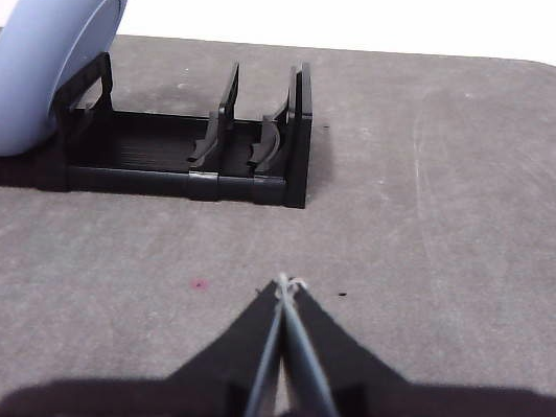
the spot at pixel (479, 131) depth (from camera) - 0.499 m
sensor-to-plate rack at (198, 160) distance - 0.377 m
range delta the spot at pixel (545, 64) minus the blue plate at (51, 50) - 0.415 m
the spot at pixel (455, 327) range from camera - 0.275 m
range to the spot at pixel (381, 125) - 0.502 m
distance the blue plate at (51, 50) to the plate rack at (198, 160) - 0.126 m
nearer the camera, the spot at pixel (324, 18) or the spot at pixel (479, 278) - The spot at pixel (479, 278)
